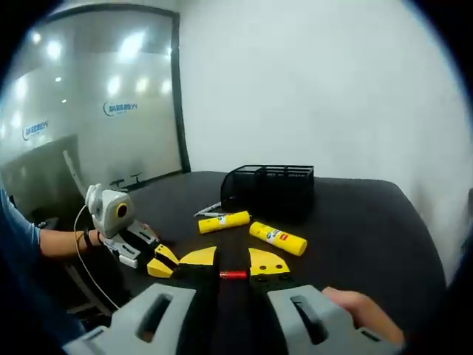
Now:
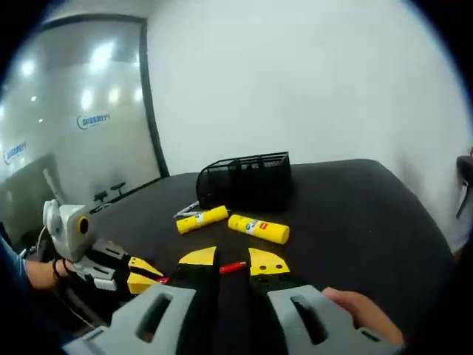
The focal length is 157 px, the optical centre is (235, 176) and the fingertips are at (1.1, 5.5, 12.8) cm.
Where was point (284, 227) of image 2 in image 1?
[302, 240]
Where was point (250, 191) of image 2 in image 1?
[273, 200]
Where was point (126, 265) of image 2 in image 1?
[153, 250]
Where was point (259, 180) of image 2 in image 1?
[283, 191]
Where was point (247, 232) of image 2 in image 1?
[267, 241]
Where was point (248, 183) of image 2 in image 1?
[272, 191]
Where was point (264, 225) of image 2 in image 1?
[285, 237]
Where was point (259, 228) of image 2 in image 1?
[280, 238]
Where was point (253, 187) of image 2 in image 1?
[276, 196]
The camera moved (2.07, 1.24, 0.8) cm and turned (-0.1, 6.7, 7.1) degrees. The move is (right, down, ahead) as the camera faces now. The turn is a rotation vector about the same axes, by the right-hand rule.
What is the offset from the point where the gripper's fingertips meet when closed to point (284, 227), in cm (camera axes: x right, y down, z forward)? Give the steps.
Match in image 1: (302, 240)
Lens distortion: too large to triangulate
Depth ~ 21.6 cm
Right of the camera ~ 7.3 cm
Down from the camera ~ 7.6 cm
Offset = (right, down, depth) - fingertips = (7.3, 7.6, 21.6) - (1.1, 5.5, 12.8) = (6.2, 2.1, 8.8) cm
Between the fingers? no
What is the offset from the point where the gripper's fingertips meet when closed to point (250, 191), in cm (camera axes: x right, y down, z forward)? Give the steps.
Match in image 1: (273, 200)
Lens distortion: small
Without the rotation = (273, 200) rotated by (0.1, -6.7, -7.1) degrees = (257, 196)
Parallax in x = 257 - 250 = 7 px, too small to triangulate
Depth ~ 39.4 cm
Right of the camera ~ 4.0 cm
Down from the camera ~ 3.8 cm
Offset = (right, down, depth) - fingertips = (4.0, 3.8, 39.4) - (1.1, 5.5, 12.8) = (2.9, -1.7, 26.6) cm
Between the fingers? no
